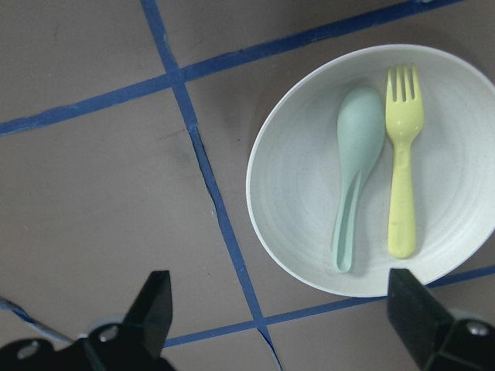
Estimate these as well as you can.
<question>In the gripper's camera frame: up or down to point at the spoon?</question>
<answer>up</answer>
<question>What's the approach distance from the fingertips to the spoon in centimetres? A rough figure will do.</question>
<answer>11</answer>
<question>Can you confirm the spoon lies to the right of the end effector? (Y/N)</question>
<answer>Y.</answer>
